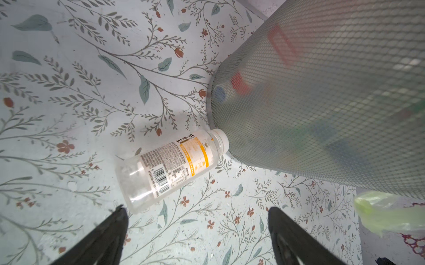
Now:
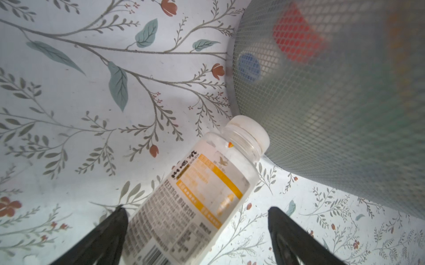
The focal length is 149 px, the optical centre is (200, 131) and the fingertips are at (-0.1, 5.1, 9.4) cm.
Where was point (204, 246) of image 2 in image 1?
[183, 180]
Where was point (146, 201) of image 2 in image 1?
[158, 148]
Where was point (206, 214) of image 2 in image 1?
[190, 165]
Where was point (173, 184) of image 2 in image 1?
[178, 144]
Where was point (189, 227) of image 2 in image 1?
[180, 167]
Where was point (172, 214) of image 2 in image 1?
[175, 157]
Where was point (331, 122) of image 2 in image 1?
[257, 128]
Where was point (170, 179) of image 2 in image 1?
[175, 142]
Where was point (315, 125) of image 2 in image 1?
[250, 129]
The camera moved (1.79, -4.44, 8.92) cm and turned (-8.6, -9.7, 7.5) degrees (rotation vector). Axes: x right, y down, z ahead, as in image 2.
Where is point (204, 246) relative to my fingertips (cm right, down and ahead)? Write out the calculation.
In image 1: (183, 180)
Lens distortion: small
With the camera's turn undone = (183, 180) rotated by (8.6, 9.7, -7.5) degrees = (213, 156)
Disparity in y = 156 - 246 = -90 px
Pixels from centre = 156 - 131 = 25 px
Depth = (focal length × move down - pixels from centre × move ahead) / disparity = (149 × (-4.44) - 25 × 8.92) / (-90) = (-661.56 - 223) / (-90) = -884.56 / (-90) = 9.8 cm
Right of the camera ≈ 0.3 cm
Down from the camera ≈ 7.1 cm
Offset = (right, down, depth) - fingertips = (0.3, 7.1, 9.8) - (-0.1, 5.1, 9.4) = (0.4, 2.0, 0.4) cm
Would the fingertips close on that exact spot? no
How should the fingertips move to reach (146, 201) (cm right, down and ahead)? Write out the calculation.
In image 1: (158, 148)
Lens distortion: small
With the camera's turn undone = (158, 148) rotated by (8.6, 9.7, -7.5) degrees = (185, 129)
Disparity in y = 129 - 201 = -72 px
Pixels from centre = 129 - 131 = -2 px
Depth = (focal length × move down - pixels from centre × move ahead) / disparity = (149 × (-4.44) - (-2) × 8.92) / (-72) = (-661.56 - (-17.84)) / (-72) = -643.72 / (-72) = 8.9 cm
Right of the camera ≈ -3.2 cm
Down from the camera ≈ 3.9 cm
Offset = (right, down, depth) - fingertips = (-3.2, 3.9, 8.9) - (-0.1, 5.1, 9.4) = (-3.1, -1.2, -0.5) cm
Would the fingertips close on that exact spot? maybe
